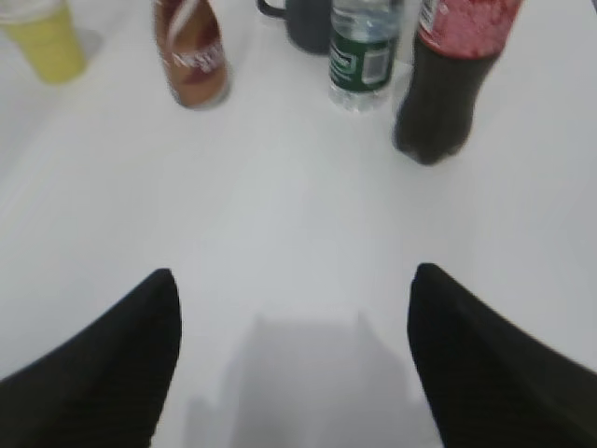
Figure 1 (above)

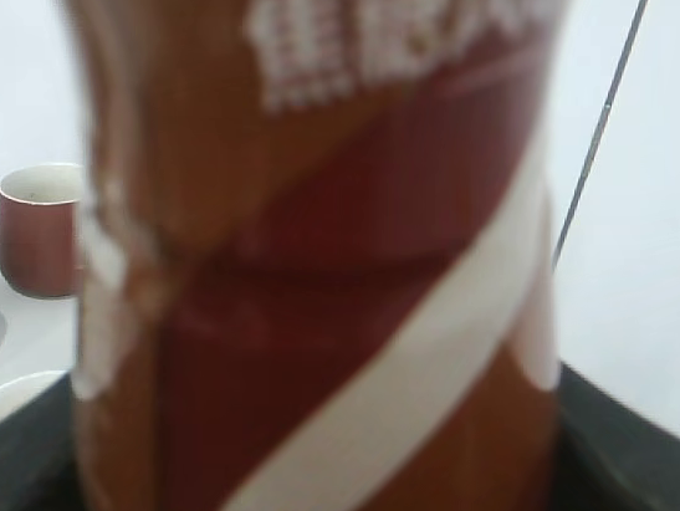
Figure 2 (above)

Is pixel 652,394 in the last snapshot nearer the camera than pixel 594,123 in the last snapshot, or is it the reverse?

pixel 594,123 in the last snapshot

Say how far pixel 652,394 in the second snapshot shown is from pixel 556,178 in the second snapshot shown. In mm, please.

approximately 165 millimetres

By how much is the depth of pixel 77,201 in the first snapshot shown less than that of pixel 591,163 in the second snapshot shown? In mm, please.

51 millimetres

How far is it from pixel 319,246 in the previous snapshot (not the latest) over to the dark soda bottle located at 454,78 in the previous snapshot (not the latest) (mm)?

approximately 139 millimetres

